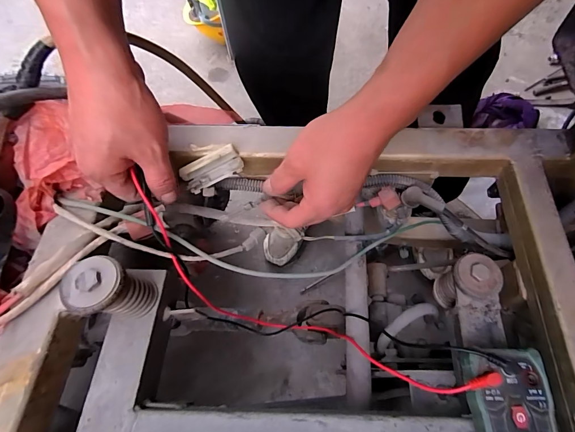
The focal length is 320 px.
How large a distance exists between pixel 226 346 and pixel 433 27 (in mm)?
684

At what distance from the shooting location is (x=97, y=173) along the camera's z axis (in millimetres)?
280

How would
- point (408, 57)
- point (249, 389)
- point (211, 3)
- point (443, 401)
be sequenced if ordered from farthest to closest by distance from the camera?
1. point (211, 3)
2. point (249, 389)
3. point (443, 401)
4. point (408, 57)

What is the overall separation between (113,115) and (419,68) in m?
0.222

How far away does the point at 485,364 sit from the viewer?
9.12 inches

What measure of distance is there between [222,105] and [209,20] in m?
0.772

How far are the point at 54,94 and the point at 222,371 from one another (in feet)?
1.866

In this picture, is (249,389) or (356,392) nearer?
(356,392)

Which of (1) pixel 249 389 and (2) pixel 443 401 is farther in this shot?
(1) pixel 249 389

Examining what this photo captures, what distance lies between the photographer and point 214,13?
3.323 feet

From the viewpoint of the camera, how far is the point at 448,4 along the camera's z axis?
0.642ft

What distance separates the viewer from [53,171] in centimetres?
30.3

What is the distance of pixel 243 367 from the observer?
678mm

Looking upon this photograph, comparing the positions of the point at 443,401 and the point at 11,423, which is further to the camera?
the point at 443,401

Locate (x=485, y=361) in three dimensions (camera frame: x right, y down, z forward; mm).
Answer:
(152, 112, 232)

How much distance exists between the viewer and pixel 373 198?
1.108ft

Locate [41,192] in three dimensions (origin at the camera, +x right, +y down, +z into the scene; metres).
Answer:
(-0.211, -0.020, 0.310)

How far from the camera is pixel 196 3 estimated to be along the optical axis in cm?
104.6

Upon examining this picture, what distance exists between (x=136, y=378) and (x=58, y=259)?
117 mm

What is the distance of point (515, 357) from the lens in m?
0.232

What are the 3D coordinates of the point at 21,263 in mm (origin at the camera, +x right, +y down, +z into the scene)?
(-241, 43, 329)

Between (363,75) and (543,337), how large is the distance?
3.198 feet

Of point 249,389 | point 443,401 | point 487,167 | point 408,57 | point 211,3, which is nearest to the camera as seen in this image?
point 408,57
